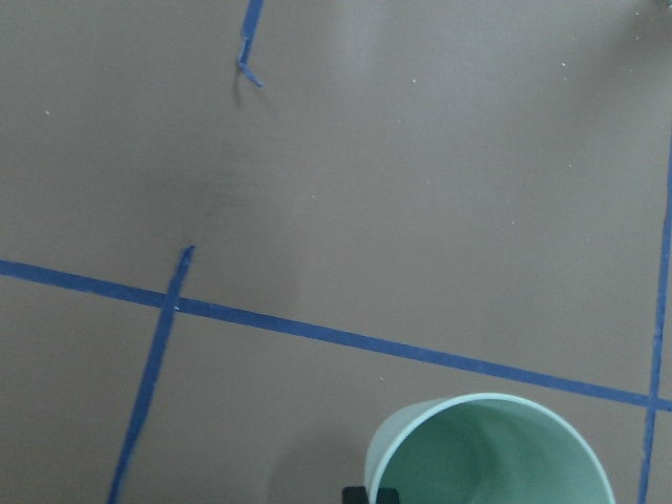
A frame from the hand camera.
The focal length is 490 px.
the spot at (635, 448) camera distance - 39.8cm.
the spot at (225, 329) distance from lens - 32.9cm.
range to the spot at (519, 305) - 38.5cm.
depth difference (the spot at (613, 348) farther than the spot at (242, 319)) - 6.9cm.
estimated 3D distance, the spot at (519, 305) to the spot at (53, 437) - 33.8cm.
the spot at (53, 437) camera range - 29.8cm.
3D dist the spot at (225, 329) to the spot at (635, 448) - 34.6cm.
